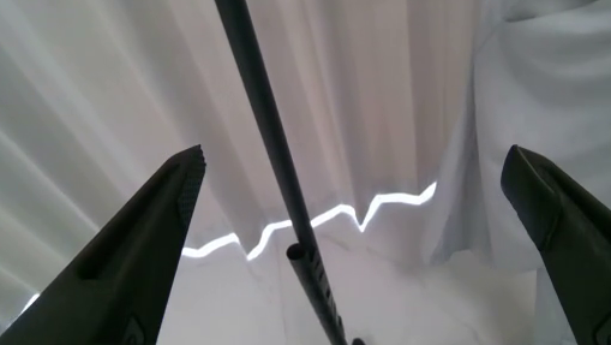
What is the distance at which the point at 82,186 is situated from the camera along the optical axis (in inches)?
45.66

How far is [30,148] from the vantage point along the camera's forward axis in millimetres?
1029

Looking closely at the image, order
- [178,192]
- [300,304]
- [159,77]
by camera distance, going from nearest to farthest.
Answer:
[178,192], [159,77], [300,304]

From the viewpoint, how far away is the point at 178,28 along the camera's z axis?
939 millimetres

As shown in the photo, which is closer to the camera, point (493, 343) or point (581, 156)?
point (581, 156)

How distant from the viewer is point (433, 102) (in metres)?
1.12

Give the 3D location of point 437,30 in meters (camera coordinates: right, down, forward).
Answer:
(0.331, -0.355, 0.956)

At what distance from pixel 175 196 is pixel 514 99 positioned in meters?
0.46

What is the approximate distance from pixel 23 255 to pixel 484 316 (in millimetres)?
1416

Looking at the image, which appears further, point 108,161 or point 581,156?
point 108,161

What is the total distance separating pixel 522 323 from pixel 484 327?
0.10m

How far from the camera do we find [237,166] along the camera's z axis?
1.26m

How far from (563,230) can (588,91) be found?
1.213ft

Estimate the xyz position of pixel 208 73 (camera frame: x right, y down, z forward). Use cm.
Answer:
(-25.6, -26.1, 104.4)

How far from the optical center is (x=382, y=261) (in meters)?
1.26

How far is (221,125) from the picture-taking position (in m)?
1.16

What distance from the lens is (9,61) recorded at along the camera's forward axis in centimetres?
89.3

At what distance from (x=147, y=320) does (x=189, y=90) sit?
98.5 cm

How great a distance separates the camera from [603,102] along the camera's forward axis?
1.285 ft

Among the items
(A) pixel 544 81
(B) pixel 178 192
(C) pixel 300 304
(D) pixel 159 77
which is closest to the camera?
(B) pixel 178 192

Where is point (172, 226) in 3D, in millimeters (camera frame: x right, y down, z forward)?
(-48, 19, 143)

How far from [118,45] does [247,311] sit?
852mm
